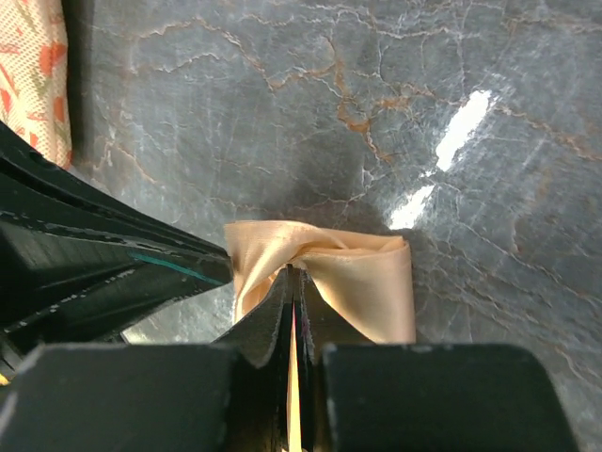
Question: Depth of the surface at x=18, y=358 from the viewer? Use mm.
Answer: 126mm

Question: How far away does the surface at x=193, y=88 sit from the point where this was shot? Use mm.
Answer: 208mm

Question: I'd like to know the distance between the surface at x=431, y=285 and the surface at x=18, y=358. Use mm.
Answer: 148mm

Question: Work out whether the surface at x=431, y=285 or the surface at x=330, y=228 is the more distant one.
Answer: the surface at x=330, y=228

Question: From this vantage point, how far off is the surface at x=582, y=295? Use mm.
Answer: 105mm

Question: What's the distance to the surface at x=215, y=310 from the camera position? Use mm.
Answer: 237mm

